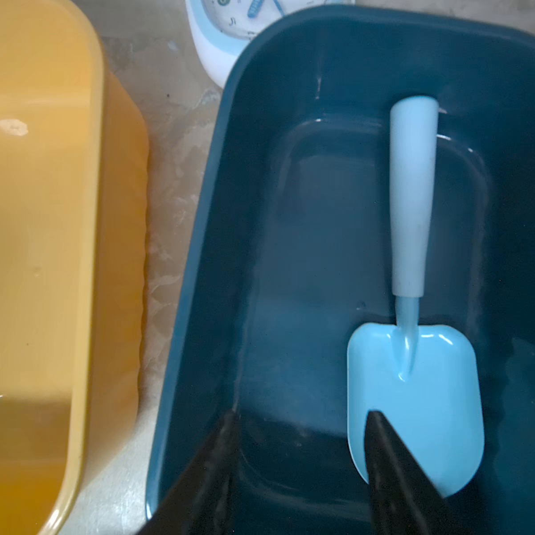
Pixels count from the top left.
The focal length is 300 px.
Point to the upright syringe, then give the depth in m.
No upright syringe in view, so I can't say.
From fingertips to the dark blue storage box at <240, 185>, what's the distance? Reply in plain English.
Distance from the claw tips to the dark blue storage box at <240, 185> is estimated at 0.110 m.
